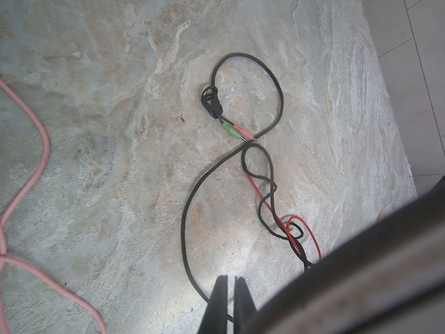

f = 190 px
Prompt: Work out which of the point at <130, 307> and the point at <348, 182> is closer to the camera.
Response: the point at <130, 307>

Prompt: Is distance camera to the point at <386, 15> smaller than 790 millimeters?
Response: yes

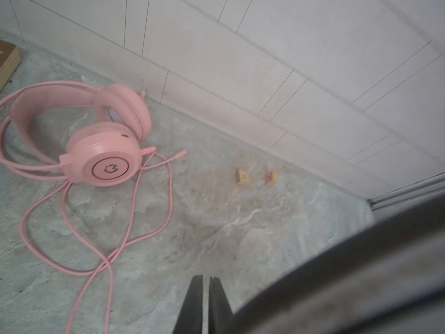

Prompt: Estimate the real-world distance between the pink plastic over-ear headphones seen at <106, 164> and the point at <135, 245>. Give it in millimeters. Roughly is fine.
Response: 126 millimeters

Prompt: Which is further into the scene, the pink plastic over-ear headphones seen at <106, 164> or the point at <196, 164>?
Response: the point at <196, 164>

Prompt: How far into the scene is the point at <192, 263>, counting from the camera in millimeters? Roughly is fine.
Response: 311 millimeters

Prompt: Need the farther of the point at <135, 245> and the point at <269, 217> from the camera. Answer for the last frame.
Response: the point at <269, 217>

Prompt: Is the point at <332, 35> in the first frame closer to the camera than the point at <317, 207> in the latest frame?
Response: yes

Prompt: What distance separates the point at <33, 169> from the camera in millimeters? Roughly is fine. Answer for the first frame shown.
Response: 195 millimeters

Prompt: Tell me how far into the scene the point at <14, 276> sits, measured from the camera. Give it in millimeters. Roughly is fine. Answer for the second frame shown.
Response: 198 millimeters

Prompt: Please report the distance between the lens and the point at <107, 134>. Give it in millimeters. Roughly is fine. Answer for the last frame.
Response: 243 millimeters

